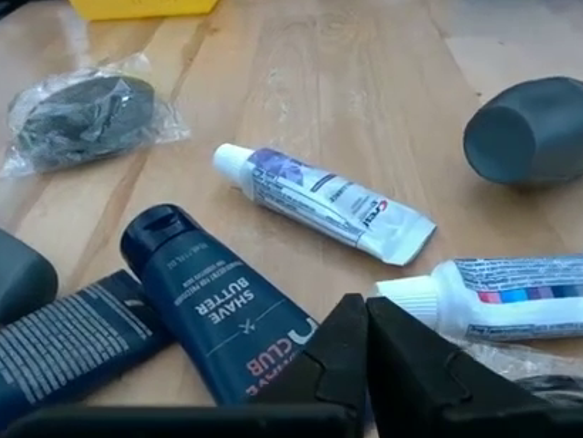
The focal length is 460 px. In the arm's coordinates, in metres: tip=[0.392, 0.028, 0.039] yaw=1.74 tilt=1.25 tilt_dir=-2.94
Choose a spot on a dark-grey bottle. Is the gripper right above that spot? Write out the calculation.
Dark-grey bottle: pixel (548, 128)
Spot straight below the gripper: (365, 415)
Error right in the picture: about 0.078 m
Error up in the picture: about 0.088 m
Picture right, in the arm's axes = (cos(yaw), sin(yaw)) = (cos(1.74), sin(1.74)) = (-0.168, 0.986)
Picture up, in the arm's axes = (-sin(yaw), cos(yaw)) = (-0.986, -0.168)
Move = error right * picture right + error up * picture up = 0.078 * (-0.168, 0.986) + 0.088 * (-0.986, -0.168) = (-0.100, 0.062) m
Goal = tip + move = (0.392, 0.028) + (-0.100, 0.062) = (0.292, 0.090) m
Distance to move = sqrt((-0.100)^2 + 0.062^2) = 0.118 m
Lined up (within 0.02 m)? 0.118 >= 0.02, so no
